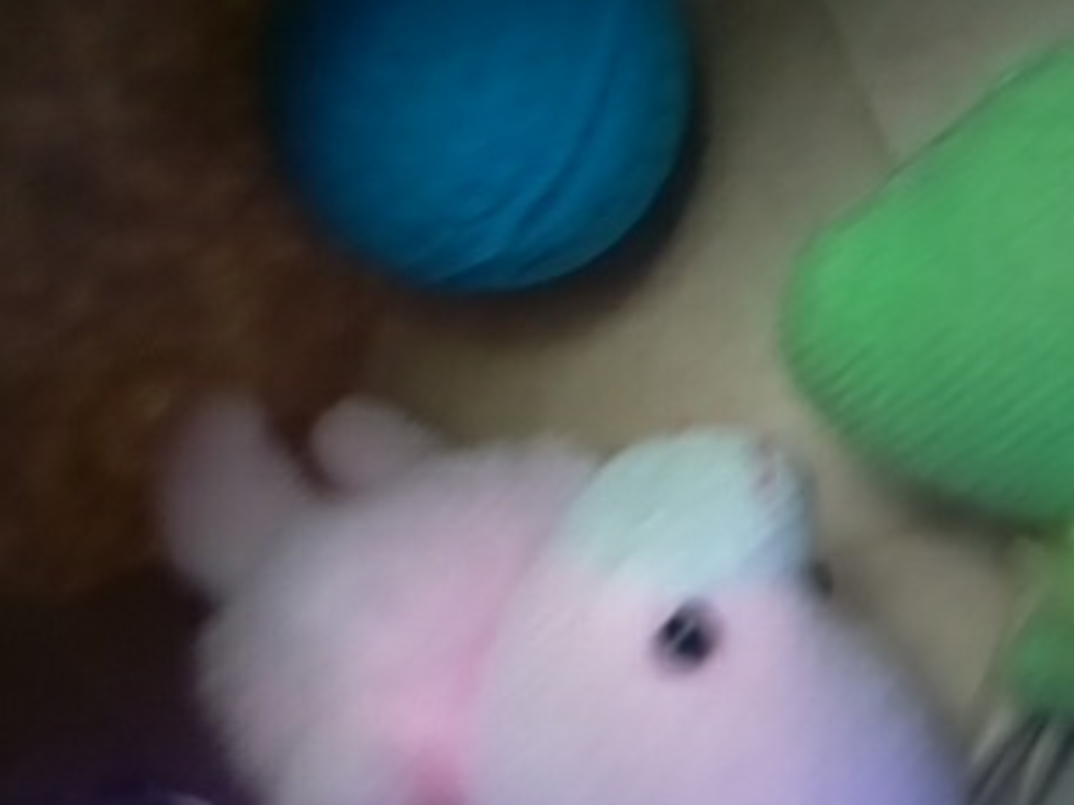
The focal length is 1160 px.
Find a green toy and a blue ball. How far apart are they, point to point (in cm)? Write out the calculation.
Green toy: pixel (1058, 271), depth ≈ 7.2 cm
Blue ball: pixel (481, 71), depth ≈ 9.9 cm
Offset across the image ≈ 4.6 cm
Depth offset = 9.9 − 7.2 = 2.7 cm
Straight-line distance = √(offset across the image² + depth offset²) = √(4.6² + 2.7²) = 5.3 cm
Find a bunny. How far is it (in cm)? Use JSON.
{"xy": [617, 796], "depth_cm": 7.6}
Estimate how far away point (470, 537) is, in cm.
9.1
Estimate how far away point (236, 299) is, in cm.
12.8
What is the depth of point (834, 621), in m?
0.081
